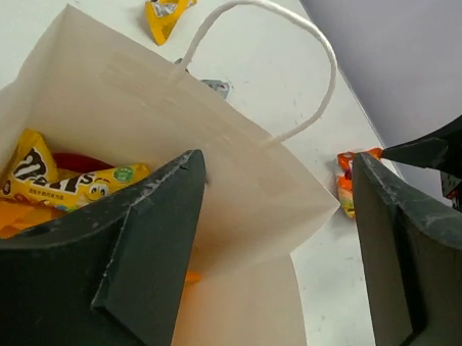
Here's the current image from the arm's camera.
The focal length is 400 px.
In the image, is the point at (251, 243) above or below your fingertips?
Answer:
Below
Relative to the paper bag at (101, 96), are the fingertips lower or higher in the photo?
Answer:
Lower
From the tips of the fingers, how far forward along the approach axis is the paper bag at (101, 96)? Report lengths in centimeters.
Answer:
10.7 cm
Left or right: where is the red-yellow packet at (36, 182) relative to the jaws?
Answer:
Left
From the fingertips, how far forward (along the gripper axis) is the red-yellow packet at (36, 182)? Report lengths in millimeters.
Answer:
74 mm
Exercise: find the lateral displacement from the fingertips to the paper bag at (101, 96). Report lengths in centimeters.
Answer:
Left by 13.0 cm
